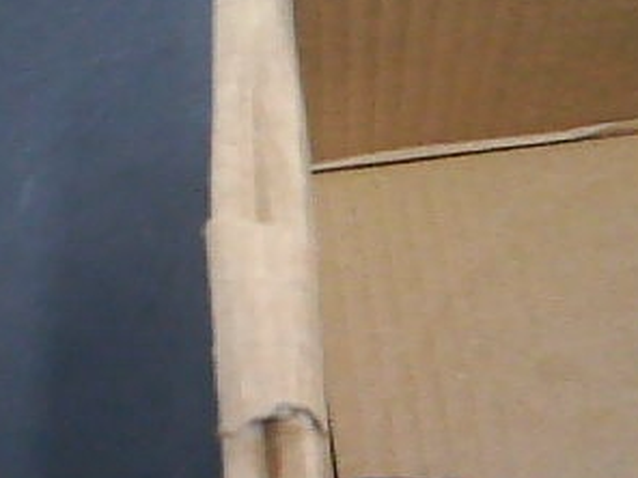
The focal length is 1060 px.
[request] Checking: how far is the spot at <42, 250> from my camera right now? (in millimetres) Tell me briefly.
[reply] The distance from the camera to the spot at <42, 250> is 506 mm.
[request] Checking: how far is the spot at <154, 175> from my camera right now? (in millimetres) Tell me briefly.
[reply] The distance from the camera to the spot at <154, 175> is 477 mm.
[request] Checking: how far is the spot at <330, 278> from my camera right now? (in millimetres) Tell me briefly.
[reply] The distance from the camera to the spot at <330, 278> is 327 mm.
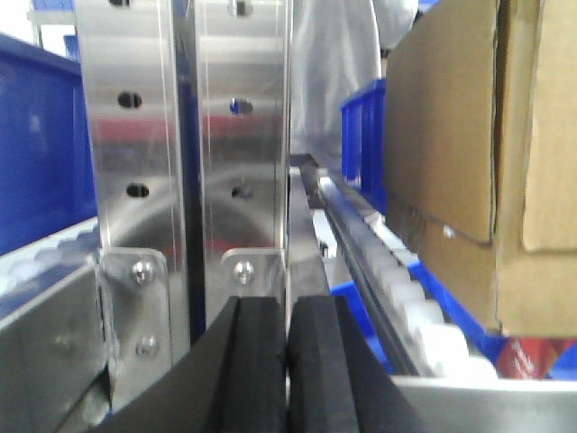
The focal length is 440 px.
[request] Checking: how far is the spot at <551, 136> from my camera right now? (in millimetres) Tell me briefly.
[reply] The distance from the camera to the spot at <551, 136> is 224 mm.
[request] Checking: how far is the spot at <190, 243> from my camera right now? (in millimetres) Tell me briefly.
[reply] The distance from the camera to the spot at <190, 243> is 270 mm.
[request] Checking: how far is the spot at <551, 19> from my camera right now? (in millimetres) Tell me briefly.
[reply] The distance from the camera to the spot at <551, 19> is 214 mm.
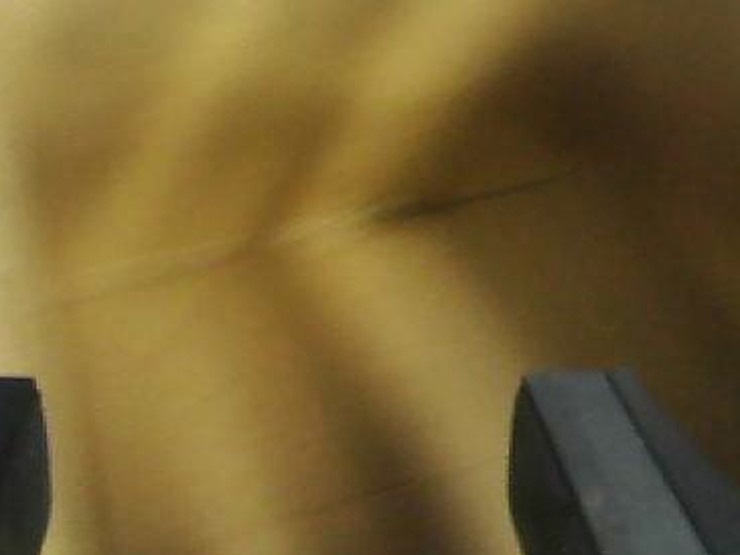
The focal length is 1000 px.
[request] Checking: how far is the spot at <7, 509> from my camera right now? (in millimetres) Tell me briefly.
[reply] The distance from the camera to the spot at <7, 509> is 102 mm.
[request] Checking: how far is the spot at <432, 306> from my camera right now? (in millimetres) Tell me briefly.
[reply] The distance from the camera to the spot at <432, 306> is 508 mm.
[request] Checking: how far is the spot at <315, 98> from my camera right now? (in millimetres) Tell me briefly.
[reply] The distance from the camera to the spot at <315, 98> is 434 mm.
